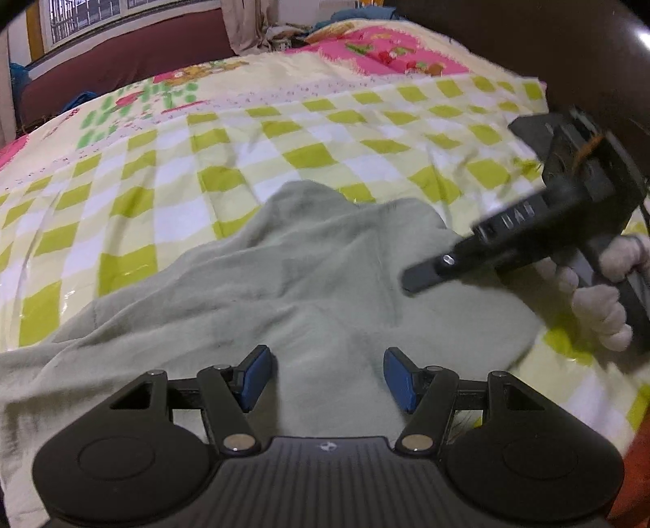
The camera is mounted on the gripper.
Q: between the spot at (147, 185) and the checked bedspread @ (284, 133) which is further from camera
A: checked bedspread @ (284, 133)
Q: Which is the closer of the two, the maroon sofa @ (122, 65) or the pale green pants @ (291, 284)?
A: pale green pants
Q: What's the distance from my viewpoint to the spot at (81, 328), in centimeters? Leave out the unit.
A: 15.1
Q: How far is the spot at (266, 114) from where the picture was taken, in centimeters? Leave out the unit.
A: 47.0
